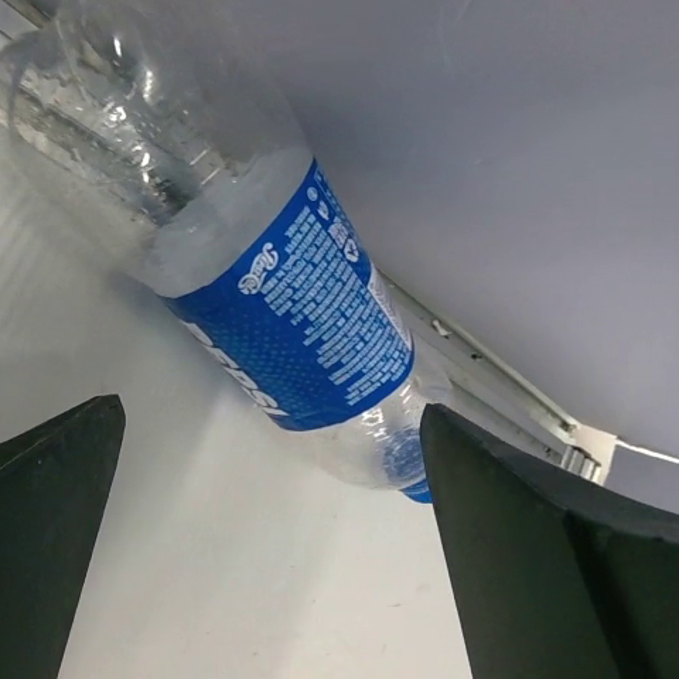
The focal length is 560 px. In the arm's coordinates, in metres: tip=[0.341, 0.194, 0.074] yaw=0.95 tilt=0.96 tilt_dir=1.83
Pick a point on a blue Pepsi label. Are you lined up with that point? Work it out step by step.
Blue Pepsi label: at (287, 318)
Where the gripper would land if lowered vertically: (161, 369)
Offset right in the picture ≈ 0.011 m
Offset up in the picture ≈ 0.023 m
Picture right, in the arm's axes = (cos(yaw), sin(yaw)) = (cos(0.95), sin(0.95)) = (0.582, 0.813)
Picture up, in the arm's axes = (-sin(yaw), cos(yaw)) = (-0.813, 0.582)
Move = offset right × picture right + offset up × picture up = 0.011 × (0.582, 0.813) + 0.023 × (-0.813, 0.582) = (-0.012, 0.022) m
Target = tip + move = (0.341, 0.194) + (-0.012, 0.022) = (0.329, 0.216) m
Distance to move = √((-0.012)² + 0.022²) = 0.025 m
Lined up (within 0.02 m)? 0.025 ≥ 0.02, so no
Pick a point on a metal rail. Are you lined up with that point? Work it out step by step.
Metal rail: at (502, 389)
Where the gripper would land if lowered vertically: (161, 369)
Offset right in the picture ≈ 0.272 m
Offset up in the picture ≈ -0.061 m
Picture right, in the arm's axes = (cos(yaw), sin(yaw)) = (cos(0.95), sin(0.95)) = (0.582, 0.813)
Picture up, in the arm's axes = (-sin(yaw), cos(yaw)) = (-0.813, 0.582)
Move = offset right × picture right + offset up × picture up = 0.272 × (0.582, 0.813) + (-0.061) × (-0.813, 0.582) = (0.208, 0.186) m
Target = tip + move = (0.341, 0.194) + (0.208, 0.186) = (0.549, 0.380) m
Distance to move = √(0.208² + 0.186²) = 0.279 m
Lined up (within 0.02 m)? 0.279 ≥ 0.02, so no
